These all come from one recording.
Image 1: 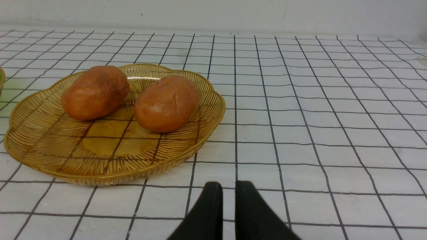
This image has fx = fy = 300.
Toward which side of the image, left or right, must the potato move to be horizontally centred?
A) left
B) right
B
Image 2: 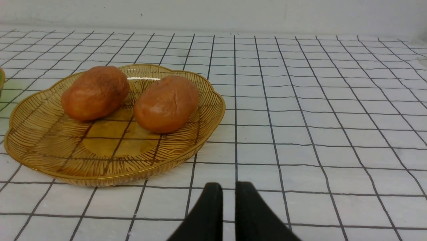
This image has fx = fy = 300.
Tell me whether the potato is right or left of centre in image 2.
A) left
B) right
A
